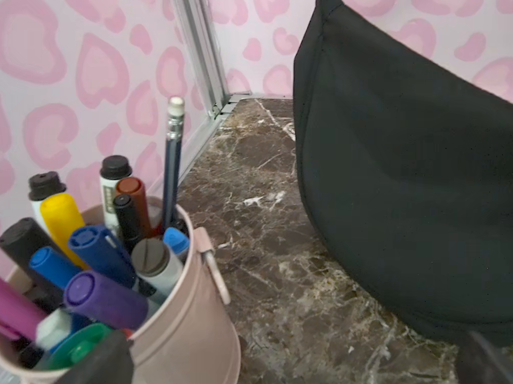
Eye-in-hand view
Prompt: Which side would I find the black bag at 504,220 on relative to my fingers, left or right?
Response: Right

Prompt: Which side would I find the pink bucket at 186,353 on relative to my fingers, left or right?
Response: Left

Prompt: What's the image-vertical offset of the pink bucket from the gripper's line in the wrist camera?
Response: 0.07 m down

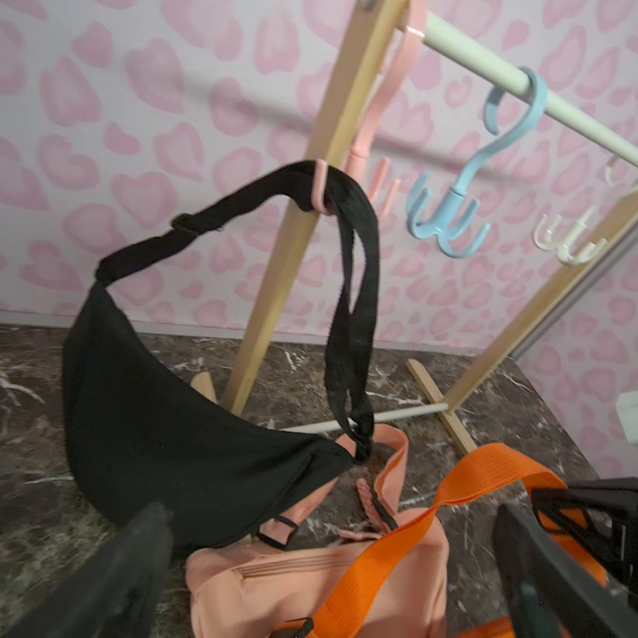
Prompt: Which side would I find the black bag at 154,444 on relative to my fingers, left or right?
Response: Left

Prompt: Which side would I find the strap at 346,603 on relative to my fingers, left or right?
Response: Right

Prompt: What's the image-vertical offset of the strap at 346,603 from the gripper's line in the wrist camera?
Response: 0.27 m down

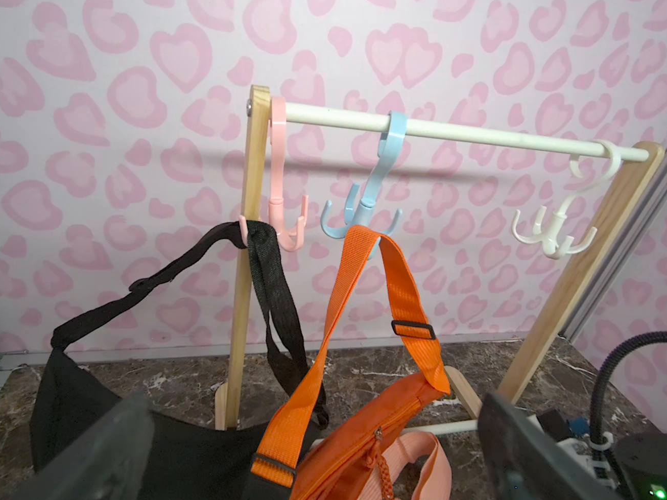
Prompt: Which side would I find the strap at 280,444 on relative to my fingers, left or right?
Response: Left

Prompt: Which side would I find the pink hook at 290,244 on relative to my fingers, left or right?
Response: Left

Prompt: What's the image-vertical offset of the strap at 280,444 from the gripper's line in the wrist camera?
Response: 0.22 m down

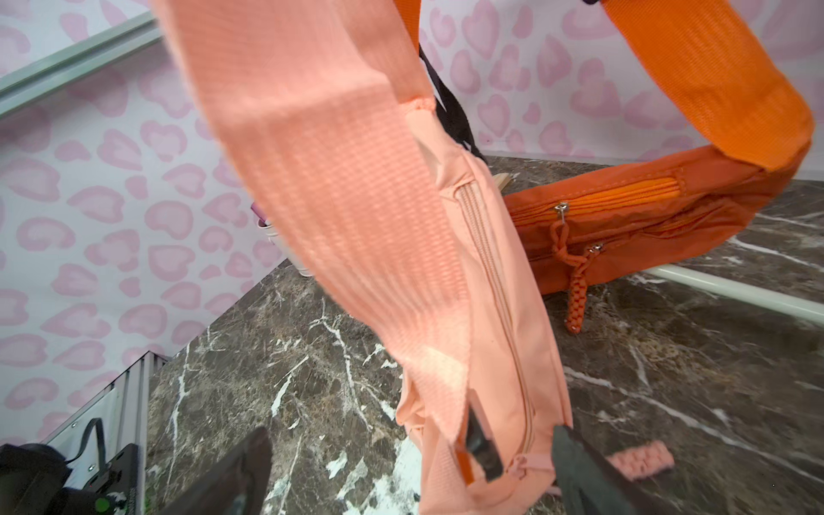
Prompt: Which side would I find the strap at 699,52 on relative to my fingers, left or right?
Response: Right

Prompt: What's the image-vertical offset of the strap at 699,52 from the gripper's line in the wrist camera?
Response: 0.11 m up

